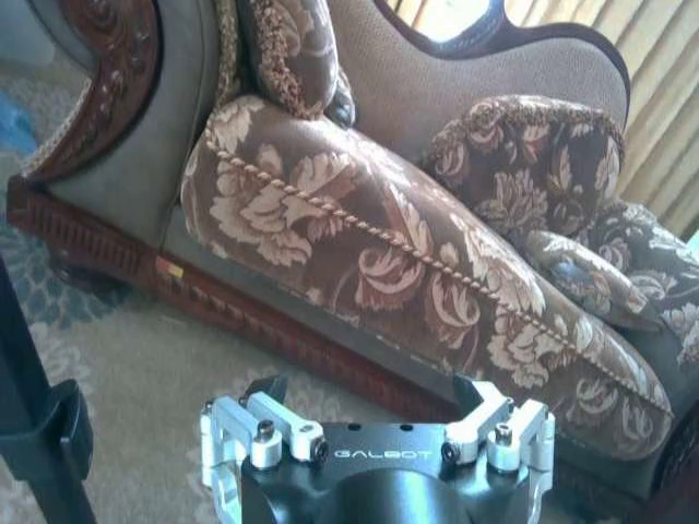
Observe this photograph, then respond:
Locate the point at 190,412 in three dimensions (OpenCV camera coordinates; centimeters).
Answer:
(-34.4, 23.0, 74.1)

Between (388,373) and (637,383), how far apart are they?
0.644m

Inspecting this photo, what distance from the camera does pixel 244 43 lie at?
694 mm

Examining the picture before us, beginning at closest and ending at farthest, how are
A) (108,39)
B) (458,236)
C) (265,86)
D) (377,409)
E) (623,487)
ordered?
(108,39) < (265,86) < (458,236) < (377,409) < (623,487)

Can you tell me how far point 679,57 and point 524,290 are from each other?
2.334 meters

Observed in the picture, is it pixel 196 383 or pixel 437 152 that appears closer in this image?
pixel 196 383

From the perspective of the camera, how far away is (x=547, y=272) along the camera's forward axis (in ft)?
3.577

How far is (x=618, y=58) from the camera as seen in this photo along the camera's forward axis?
1612 millimetres

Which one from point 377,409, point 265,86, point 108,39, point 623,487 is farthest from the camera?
point 623,487

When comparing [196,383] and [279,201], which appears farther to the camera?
[196,383]

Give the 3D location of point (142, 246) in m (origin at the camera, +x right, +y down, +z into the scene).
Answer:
(-0.441, -0.031, 0.734)

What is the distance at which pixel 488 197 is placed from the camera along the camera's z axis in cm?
129.4

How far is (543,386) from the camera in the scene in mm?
835

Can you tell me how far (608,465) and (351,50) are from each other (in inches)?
53.73

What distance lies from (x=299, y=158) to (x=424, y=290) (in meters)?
0.315

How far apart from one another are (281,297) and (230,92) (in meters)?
0.335

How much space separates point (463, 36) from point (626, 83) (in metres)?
0.817

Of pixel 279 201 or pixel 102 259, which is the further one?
pixel 102 259

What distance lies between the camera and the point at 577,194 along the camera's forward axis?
141.5cm

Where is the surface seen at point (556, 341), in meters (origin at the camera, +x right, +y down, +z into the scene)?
(0.464, 0.130, 0.816)

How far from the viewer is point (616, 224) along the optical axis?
1.419 metres

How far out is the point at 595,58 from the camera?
5.173 feet

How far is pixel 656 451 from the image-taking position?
1.067m
